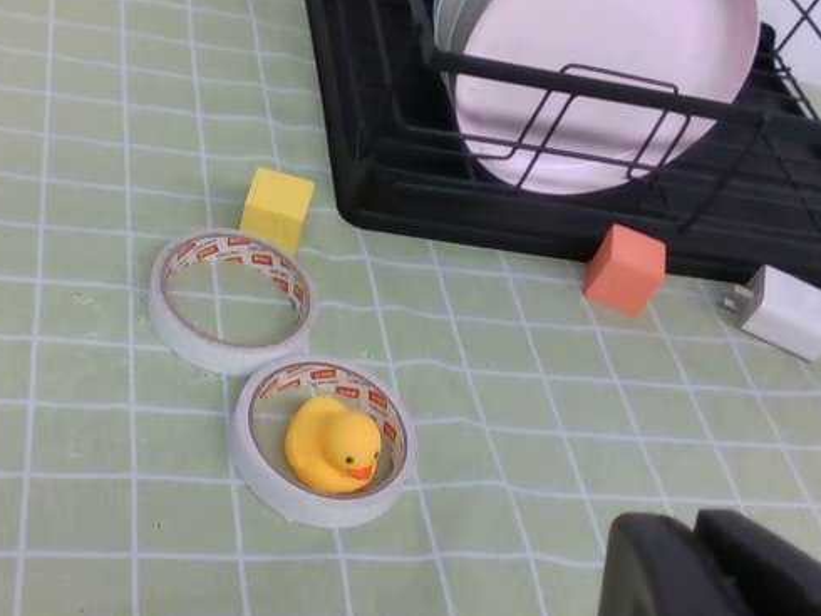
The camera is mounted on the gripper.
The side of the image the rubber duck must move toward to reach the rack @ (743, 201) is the right.
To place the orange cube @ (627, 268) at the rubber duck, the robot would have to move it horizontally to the left in the image.
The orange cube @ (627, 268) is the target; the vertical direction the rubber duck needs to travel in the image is up.
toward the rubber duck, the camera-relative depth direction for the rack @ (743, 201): closer
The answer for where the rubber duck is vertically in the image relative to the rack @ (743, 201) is down.
